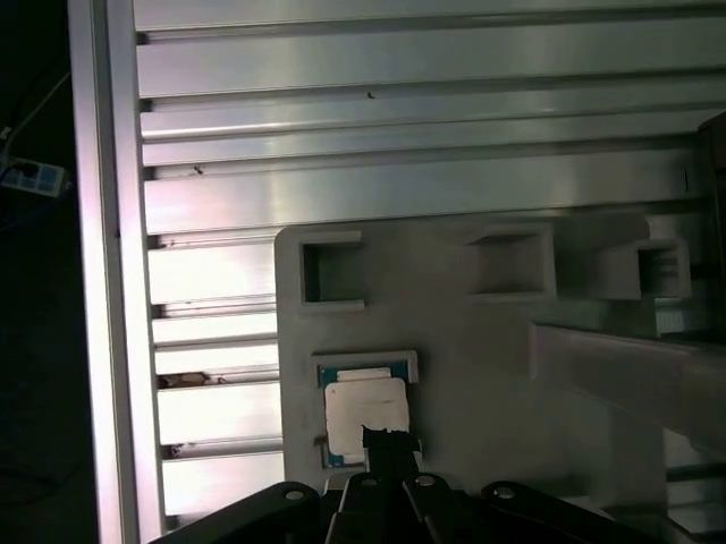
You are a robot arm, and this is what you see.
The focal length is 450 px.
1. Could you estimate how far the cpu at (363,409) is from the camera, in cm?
I'd say 23.5 cm.
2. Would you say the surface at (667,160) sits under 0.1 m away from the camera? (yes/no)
No
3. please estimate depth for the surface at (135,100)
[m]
0.257 m or so.
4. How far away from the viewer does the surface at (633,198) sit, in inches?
Estimated at 10.4 in.
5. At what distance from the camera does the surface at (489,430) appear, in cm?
I'd say 25.3 cm.
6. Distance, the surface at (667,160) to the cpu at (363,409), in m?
Approximately 0.232 m.
